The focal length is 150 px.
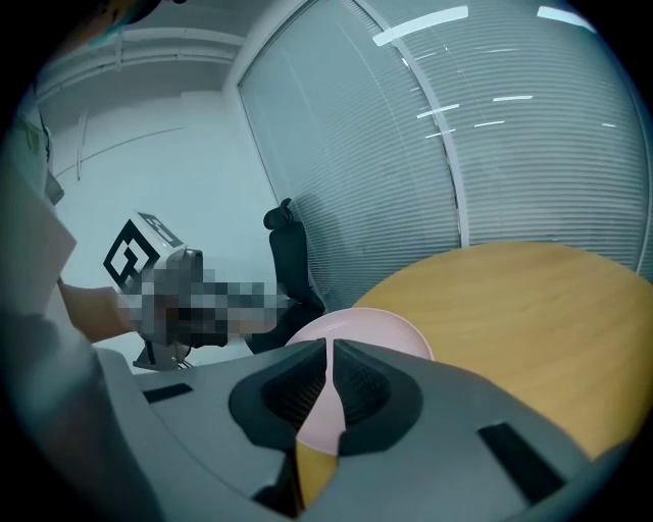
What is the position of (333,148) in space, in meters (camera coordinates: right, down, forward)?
(0.034, -0.670, 0.798)

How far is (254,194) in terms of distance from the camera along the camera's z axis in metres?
1.26

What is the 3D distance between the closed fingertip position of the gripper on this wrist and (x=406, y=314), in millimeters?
341

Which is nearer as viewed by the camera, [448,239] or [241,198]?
[448,239]

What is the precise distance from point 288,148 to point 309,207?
1.587 ft

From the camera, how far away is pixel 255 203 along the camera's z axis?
50.38 inches

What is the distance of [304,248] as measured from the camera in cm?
102.8

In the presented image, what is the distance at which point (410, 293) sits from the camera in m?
0.43

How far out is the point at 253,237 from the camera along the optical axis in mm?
1316

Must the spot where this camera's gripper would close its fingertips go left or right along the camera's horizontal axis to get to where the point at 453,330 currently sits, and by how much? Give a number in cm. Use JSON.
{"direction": "right", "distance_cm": 27.4}

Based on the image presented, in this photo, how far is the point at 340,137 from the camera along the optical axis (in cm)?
73.9

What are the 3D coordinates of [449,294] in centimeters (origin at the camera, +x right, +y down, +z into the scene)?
(33.6, 9.2, 35.6)

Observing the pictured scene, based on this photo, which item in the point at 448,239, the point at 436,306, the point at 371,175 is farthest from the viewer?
the point at 371,175

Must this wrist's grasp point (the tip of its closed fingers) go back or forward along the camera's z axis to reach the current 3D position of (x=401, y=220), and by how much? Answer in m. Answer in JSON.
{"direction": "forward", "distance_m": 0.650}

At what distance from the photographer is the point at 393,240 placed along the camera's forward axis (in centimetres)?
82.9

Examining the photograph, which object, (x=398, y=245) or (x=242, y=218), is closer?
(x=398, y=245)

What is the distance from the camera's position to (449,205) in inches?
22.74

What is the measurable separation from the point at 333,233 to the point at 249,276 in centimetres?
86.5

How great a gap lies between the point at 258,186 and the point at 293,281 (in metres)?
0.93

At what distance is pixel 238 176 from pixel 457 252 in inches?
64.53

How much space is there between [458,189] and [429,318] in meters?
0.59

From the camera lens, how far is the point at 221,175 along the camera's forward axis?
3.585ft

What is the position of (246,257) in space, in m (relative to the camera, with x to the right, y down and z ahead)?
(-0.731, -0.031, 1.298)

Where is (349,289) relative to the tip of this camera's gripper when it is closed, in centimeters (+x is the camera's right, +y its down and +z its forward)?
(18.3, 17.4, 110.9)

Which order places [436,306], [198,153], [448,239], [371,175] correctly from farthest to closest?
[198,153]
[371,175]
[448,239]
[436,306]

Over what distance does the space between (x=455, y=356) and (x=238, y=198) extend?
159.6cm

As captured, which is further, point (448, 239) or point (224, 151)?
point (224, 151)
